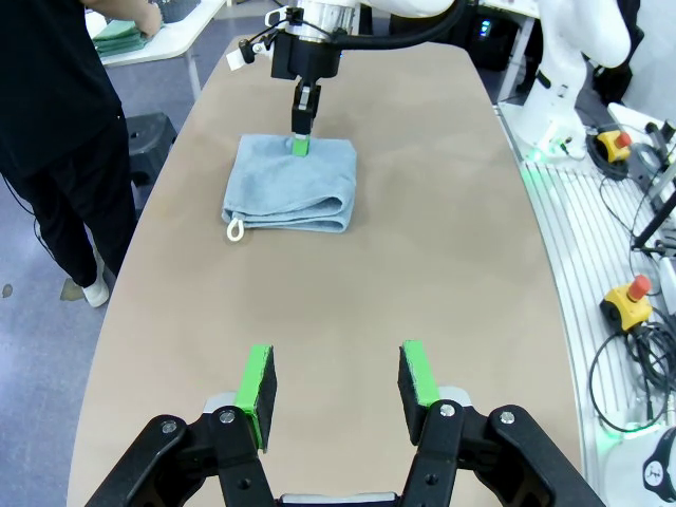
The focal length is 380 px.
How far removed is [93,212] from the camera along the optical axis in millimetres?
868

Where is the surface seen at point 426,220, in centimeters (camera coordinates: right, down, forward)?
(12.6, -5.7, 52.7)

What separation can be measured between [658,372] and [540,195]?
0.457 metres

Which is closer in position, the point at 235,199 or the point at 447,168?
the point at 235,199

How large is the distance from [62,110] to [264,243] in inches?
22.56

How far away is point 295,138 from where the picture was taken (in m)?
0.521

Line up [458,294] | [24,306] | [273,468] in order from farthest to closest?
[24,306] > [458,294] > [273,468]

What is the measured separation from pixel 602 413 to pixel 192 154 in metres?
0.821

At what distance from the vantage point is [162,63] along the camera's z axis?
2459mm

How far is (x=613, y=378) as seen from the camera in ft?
1.761

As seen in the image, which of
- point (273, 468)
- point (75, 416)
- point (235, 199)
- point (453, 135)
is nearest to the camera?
point (273, 468)

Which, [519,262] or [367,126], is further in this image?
[367,126]

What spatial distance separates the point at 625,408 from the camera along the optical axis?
501mm

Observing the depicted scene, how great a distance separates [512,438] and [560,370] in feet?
1.338

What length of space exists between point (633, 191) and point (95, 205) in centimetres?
143.2

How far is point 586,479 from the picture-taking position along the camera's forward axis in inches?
17.62

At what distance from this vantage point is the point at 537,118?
0.791 metres

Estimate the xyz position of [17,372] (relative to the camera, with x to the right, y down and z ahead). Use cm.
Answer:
(-138.1, 48.2, 118.9)

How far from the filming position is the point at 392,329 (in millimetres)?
437

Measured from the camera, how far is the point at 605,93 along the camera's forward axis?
2379 millimetres

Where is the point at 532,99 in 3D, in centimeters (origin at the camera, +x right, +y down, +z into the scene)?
(47.3, -38.8, 78.3)

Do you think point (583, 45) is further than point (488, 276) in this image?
Yes

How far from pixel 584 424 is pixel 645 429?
0.114m
